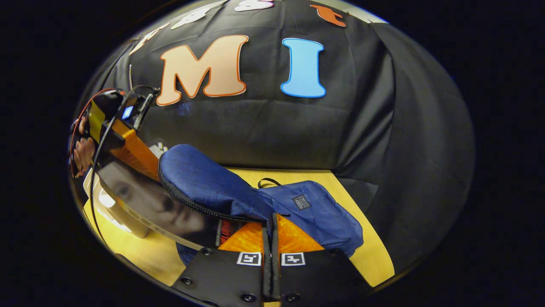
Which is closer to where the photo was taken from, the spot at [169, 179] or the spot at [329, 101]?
the spot at [169, 179]
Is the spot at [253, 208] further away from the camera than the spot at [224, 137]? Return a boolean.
false
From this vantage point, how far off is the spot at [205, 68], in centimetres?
33.9 cm
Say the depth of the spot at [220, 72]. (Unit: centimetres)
36.1 cm
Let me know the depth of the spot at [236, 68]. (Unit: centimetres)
36.4 cm
